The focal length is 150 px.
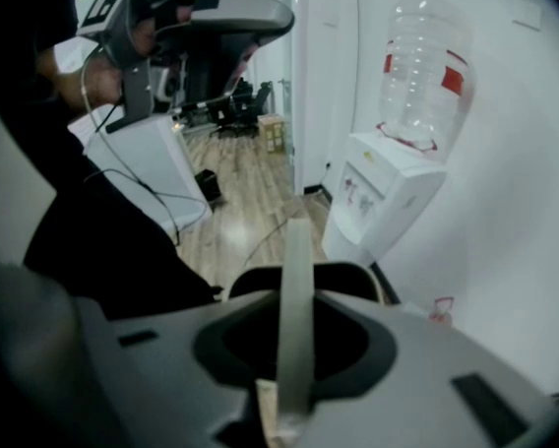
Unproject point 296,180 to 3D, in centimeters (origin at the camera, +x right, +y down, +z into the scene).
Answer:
(15.9, -41.2, 136.5)

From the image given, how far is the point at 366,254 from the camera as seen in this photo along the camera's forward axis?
2.219 feet

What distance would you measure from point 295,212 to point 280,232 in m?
0.265

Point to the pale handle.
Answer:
(296, 295)

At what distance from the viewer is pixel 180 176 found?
3.419 ft

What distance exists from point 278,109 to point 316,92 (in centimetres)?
200.8

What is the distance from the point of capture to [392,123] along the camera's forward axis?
356mm

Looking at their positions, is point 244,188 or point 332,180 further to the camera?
point 244,188

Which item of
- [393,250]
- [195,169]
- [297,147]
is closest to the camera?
[393,250]

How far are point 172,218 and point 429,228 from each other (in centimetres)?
188.2

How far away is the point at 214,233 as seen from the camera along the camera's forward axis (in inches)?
49.80

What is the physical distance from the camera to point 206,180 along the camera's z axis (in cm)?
137.0

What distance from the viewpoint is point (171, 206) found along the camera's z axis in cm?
121.1

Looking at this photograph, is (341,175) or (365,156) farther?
(341,175)

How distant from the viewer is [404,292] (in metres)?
0.653

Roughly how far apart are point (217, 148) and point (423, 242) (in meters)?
3.140

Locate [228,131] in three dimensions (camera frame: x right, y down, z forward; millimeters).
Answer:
(-1211, -2122, 3050)

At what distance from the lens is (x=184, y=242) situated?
4.036 feet
